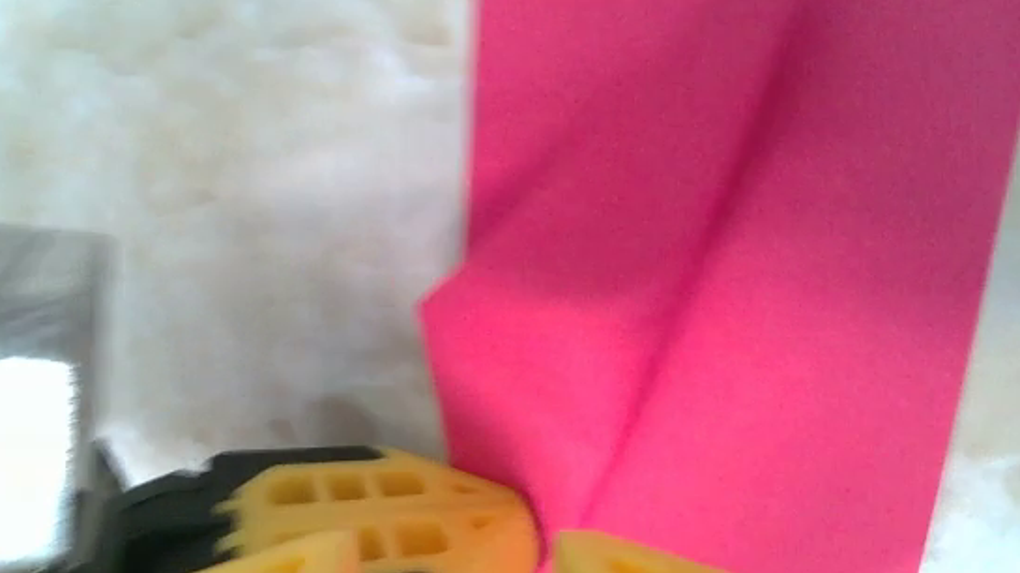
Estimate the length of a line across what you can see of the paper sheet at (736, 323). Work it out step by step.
Real span ~ 9.5 cm
Edges: (462, 262), (964, 375)
Apparent span = sqrt((964 - 462)**2 + (375 - 262)**2) = 515 px
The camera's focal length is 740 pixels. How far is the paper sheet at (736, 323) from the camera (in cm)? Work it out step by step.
Distance = focal length * real span / apparent span = 740 * 9.5 / 515 = 13.7 cm
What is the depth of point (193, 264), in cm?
21.3
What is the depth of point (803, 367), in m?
0.132
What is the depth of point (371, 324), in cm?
18.2
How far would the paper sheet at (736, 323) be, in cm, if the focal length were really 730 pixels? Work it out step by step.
Distance = focal length * real span / apparent span = 730 * 9.5 / 515 = 13.5 cm
